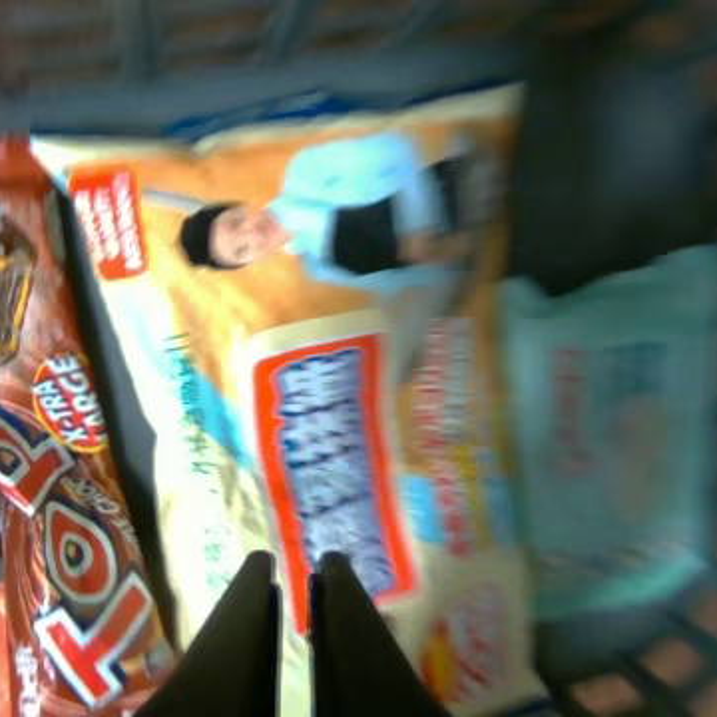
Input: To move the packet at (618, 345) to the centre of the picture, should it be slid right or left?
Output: left
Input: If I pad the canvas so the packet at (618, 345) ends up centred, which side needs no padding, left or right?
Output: left
